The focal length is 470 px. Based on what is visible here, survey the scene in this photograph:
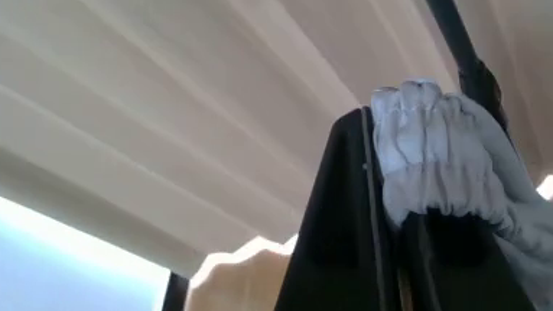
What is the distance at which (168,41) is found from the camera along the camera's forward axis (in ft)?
2.552

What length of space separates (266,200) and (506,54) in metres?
0.684

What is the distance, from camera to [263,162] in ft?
3.453

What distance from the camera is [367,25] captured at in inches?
27.87

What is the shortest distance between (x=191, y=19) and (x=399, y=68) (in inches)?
13.65

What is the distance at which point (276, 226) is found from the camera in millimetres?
1325

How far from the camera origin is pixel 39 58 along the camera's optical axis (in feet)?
2.789

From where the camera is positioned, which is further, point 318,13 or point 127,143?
point 127,143

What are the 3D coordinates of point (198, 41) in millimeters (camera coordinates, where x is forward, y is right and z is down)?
(773, -121, -184)

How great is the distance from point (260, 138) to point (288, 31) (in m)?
0.297

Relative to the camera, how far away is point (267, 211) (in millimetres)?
1239

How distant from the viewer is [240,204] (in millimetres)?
1218

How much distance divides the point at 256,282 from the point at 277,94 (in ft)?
2.906

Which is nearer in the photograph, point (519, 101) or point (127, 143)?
point (519, 101)

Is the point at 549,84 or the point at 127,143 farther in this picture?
the point at 127,143

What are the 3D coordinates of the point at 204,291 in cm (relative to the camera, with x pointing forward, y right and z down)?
(169.4, -24.3, 47.5)

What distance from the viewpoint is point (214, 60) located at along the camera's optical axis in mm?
804

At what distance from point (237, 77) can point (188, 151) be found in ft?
0.880

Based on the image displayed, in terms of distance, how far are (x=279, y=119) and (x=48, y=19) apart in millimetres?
412

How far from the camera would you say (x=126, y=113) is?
3.108ft

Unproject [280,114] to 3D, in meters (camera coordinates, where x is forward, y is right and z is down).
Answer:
(0.906, 0.012, -0.078)
